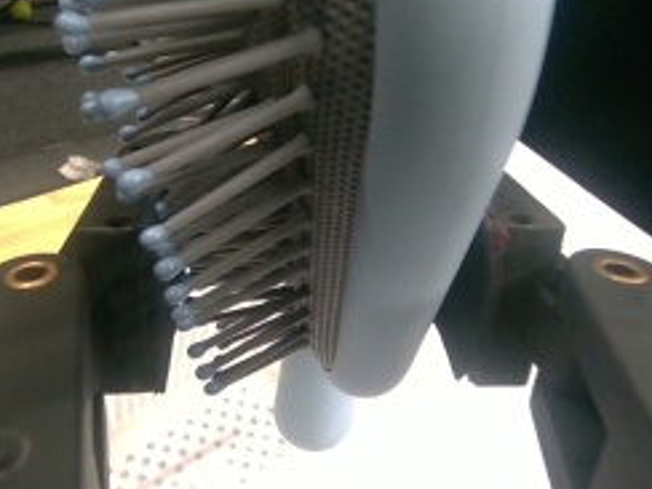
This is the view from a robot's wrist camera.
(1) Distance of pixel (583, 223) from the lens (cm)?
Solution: 50.2 cm
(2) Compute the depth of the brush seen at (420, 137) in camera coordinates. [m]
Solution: 0.061 m
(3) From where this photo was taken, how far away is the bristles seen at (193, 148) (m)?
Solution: 0.068 m
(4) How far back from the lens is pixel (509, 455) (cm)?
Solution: 34.4 cm
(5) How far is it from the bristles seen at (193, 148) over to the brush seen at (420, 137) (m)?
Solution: 0.027 m
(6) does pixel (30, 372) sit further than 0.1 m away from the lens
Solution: no
